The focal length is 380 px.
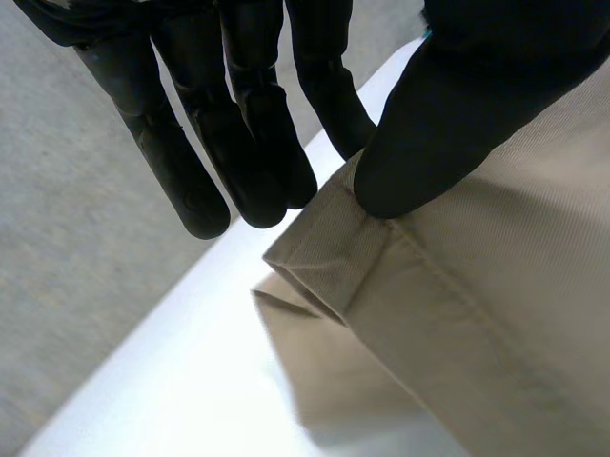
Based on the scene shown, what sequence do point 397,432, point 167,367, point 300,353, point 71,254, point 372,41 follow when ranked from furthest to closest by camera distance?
1. point 372,41
2. point 71,254
3. point 167,367
4. point 300,353
5. point 397,432

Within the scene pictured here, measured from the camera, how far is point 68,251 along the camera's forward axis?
642 millimetres

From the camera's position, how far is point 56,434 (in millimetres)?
597

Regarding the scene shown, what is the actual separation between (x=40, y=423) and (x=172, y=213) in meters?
0.43

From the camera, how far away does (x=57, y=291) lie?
64.0 cm

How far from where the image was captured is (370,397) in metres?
0.29

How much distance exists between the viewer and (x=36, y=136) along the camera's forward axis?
0.60 metres

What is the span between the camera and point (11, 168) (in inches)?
23.26

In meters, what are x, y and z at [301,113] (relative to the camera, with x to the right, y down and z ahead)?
(-0.010, -0.269, 0.852)

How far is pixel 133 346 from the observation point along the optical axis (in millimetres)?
652

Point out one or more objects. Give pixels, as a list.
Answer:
- shorts (477, 324)

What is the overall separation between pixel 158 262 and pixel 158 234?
0.05 m

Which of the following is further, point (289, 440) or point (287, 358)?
point (287, 358)

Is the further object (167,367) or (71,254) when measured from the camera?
(71,254)

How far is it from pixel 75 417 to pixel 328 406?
1.675 feet

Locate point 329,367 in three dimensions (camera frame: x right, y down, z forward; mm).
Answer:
(21, 120, 332)

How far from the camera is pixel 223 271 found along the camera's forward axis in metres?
0.63

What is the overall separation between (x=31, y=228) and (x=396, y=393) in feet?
2.07
